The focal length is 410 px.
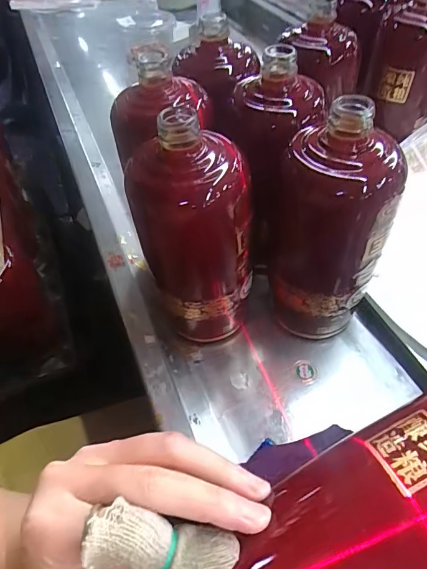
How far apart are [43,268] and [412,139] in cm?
57.2

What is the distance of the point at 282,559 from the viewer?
16.9cm

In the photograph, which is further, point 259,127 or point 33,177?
point 33,177

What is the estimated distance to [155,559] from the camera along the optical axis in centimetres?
16.7

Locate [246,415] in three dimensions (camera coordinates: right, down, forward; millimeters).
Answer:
(26, 103, 320)

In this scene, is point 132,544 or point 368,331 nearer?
point 132,544

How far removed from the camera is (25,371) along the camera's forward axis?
1.787 feet

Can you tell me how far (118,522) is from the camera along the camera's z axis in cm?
16.6

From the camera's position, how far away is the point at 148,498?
179 millimetres

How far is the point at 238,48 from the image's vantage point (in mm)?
368

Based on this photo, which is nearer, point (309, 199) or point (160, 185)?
point (160, 185)

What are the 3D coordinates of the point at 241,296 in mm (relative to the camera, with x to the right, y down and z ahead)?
(22, 9, 322)

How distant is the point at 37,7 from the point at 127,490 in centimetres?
122.6

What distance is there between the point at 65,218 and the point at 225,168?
3.154 ft

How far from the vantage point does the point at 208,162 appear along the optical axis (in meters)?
0.252

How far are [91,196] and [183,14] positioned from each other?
28.46 inches

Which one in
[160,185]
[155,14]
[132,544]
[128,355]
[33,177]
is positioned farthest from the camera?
[33,177]

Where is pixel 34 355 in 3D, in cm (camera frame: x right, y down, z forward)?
(-24.0, 9.5, 54.5)

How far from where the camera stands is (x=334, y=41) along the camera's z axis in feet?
1.251

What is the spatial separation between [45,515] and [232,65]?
1.168ft

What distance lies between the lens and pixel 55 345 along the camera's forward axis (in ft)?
1.834

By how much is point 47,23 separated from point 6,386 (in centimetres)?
97.3

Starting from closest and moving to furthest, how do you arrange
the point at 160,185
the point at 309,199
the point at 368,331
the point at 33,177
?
1. the point at 160,185
2. the point at 309,199
3. the point at 368,331
4. the point at 33,177
